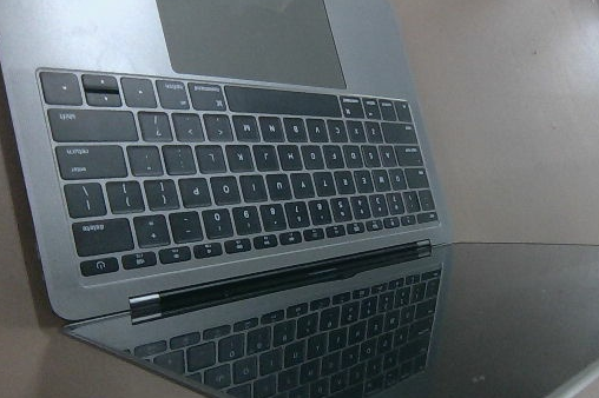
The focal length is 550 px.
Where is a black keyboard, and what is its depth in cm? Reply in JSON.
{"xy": [180, 171], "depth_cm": 29.8}
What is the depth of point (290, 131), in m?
0.357
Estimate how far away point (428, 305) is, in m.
0.232
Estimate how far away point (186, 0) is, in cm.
32.6
